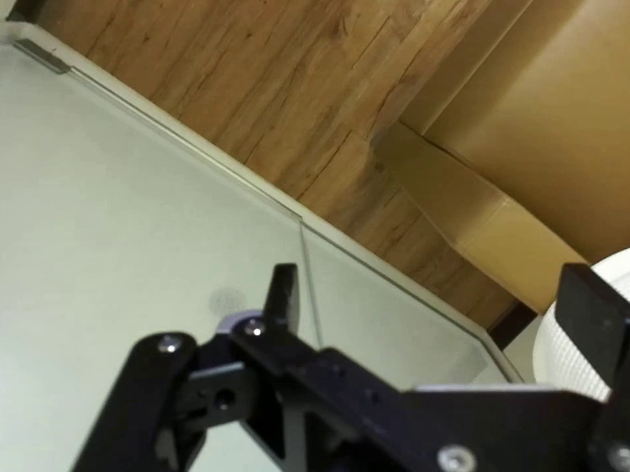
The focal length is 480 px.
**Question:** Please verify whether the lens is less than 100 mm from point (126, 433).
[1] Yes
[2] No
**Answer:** [1] Yes

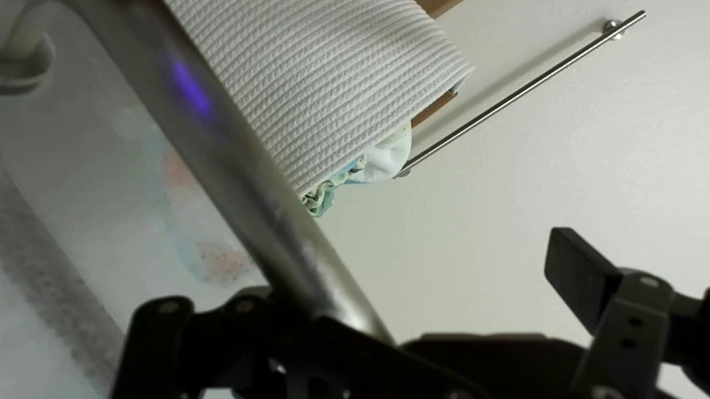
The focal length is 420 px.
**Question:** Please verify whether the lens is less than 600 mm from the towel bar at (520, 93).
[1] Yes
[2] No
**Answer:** [2] No

